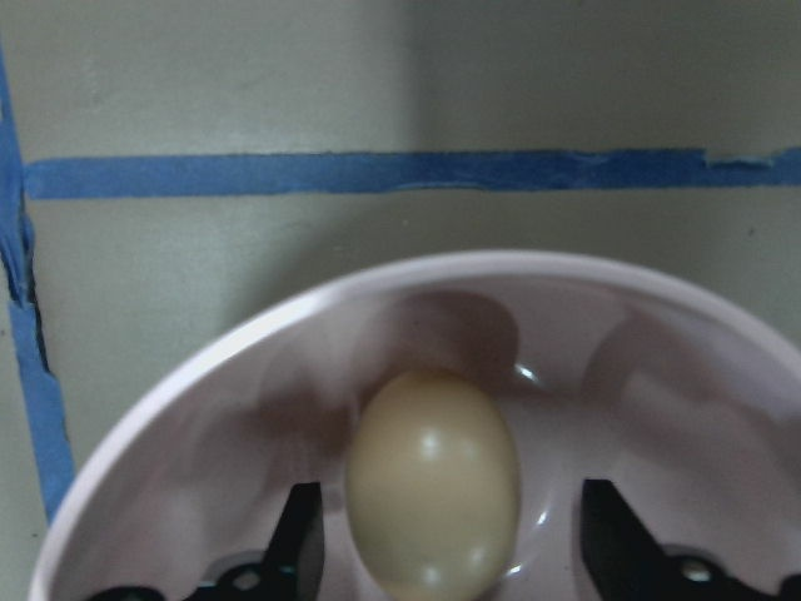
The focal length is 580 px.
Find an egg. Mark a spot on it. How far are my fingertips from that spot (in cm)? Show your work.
Where the fingertips would meet: at (448, 510), depth ≈ 16.0 cm
Egg: at (432, 470), depth ≈ 13.1 cm
Forward = object depth - fingertip depth = 13.1 - 16.0 = -2.9 cm
Right of the fingertips ≈ -0.6 cm
Down from the fingertips ≈ -2.0 cm
Distance = sqrt(forward^2 + right^2 + down^2) = sqrt((-2.9)^2 + (-0.6)^2 + (-2.0)^2) = 3.6 cm
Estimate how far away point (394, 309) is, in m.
0.151
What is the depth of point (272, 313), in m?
0.151
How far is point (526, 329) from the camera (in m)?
0.156
